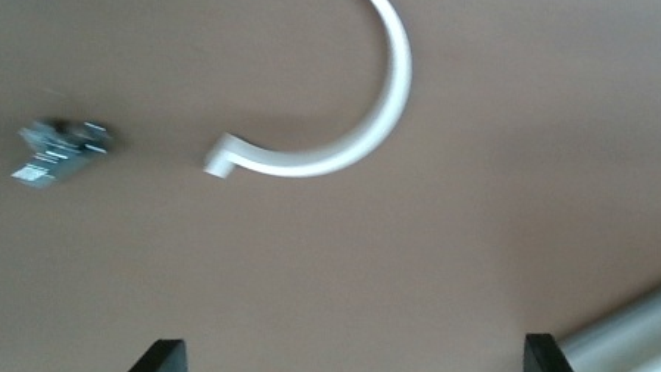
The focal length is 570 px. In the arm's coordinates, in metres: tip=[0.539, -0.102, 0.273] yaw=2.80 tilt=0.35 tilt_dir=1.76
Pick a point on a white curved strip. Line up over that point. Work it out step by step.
White curved strip: at (395, 91)
Spot straight below the gripper: (309, 78)
Offset right in the image ≈ 0.062 m
Offset up in the image ≈ -0.012 m
Image right, in the arm's axes = (cos(yaw), sin(yaw)) = (cos(2.80), sin(2.80)) = (-0.942, 0.335)
Image up, in the arm's axes = (-sin(yaw), cos(yaw)) = (-0.335, -0.942)
Move = offset right × image right + offset up × image up = 0.062 × (-0.942, 0.335) + (-0.012) × (-0.335, -0.942) = (-0.054, 0.032) m
Target = tip + move = (0.539, -0.102) + (-0.054, 0.032) = (0.485, -0.070) m
Distance to move = √((-0.054)² + 0.032²) = 0.063 m
Lined up before moving (within 0.02 m)? 0.063 ≥ 0.02, so no
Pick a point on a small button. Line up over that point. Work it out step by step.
Small button: at (59, 150)
Spot straight below the gripper: (309, 78)
Offset right in the image ≈ -0.174 m
Offset up in the image ≈ -0.033 m
Image right, in the arm's axes = (cos(yaw), sin(yaw)) = (cos(2.80), sin(2.80)) = (-0.942, 0.335)
Image up, in the arm's axes = (-sin(yaw), cos(yaw)) = (-0.335, -0.942)
Move = offset right × image right + offset up × image up = -0.174 × (-0.942, 0.335) + (-0.033) × (-0.335, -0.942) = (0.175, -0.027) m
Target = tip + move = (0.539, -0.102) + (0.175, -0.027) = (0.714, -0.129) m
Distance to move = √(0.175² + (-0.027)²) = 0.177 m
Lined up before moving (within 0.02 m)? 0.177 ≥ 0.02, so no
